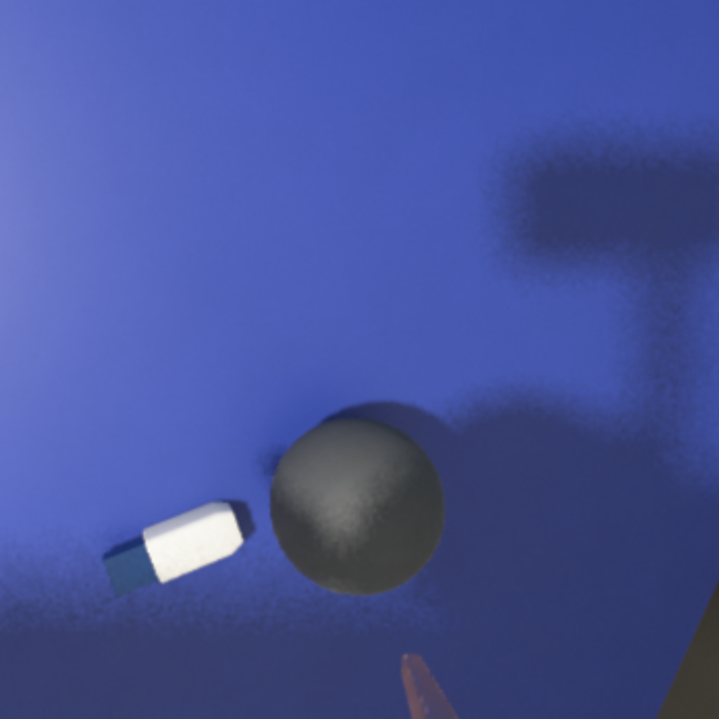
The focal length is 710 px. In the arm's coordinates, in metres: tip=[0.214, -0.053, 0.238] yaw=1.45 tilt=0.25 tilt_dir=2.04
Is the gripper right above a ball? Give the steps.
Ball: at (356, 506)
Where the gripper would land: (141, 435)
Offset right in the picture ≈ 0.068 m
Offset up in the picture ≈ -0.010 m
Picture right, in the arm's axes = (cos(yaw), sin(yaw)) = (cos(1.45), sin(1.45)) = (0.121, 0.993)
Picture up, in the arm's axes = (-sin(yaw), cos(yaw)) = (-0.993, 0.121)
Move = offset right · picture right + offset up · picture up = 0.068 · (0.121, 0.993) + (-0.010) · (-0.993, 0.121) = (0.018, 0.066) m
Goal = tip + move = (0.214, -0.053) + (0.018, 0.066) = (0.232, 0.013) m
Distance to move = √(0.018² + 0.066²) = 0.068 m
Lined up (within 0.02 m)? 0.068 ≥ 0.02, so no
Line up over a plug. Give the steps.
Plug: at (173, 547)
Where the gripper would land: (141, 435)
Offset right in the picture ≈ 0.010 m
Offset up in the picture ≈ -0.041 m
Picture right, in the arm's axes = (cos(yaw), sin(yaw)) = (cos(1.45), sin(1.45)) = (0.121, 0.993)
Picture up, in the arm's axes = (-sin(yaw), cos(yaw)) = (-0.993, 0.121)
Move = offset right · picture right + offset up · picture up = 0.010 · (0.121, 0.993) + (-0.041) · (-0.993, 0.121) = (0.042, 0.005) m
Goal = tip + move = (0.214, -0.053) + (0.042, 0.005) = (0.256, -0.048) m
Distance to move = √(0.042² + 0.005²) = 0.042 m
Lined up already (within 0.02 m)? 0.042 ≥ 0.02, so no
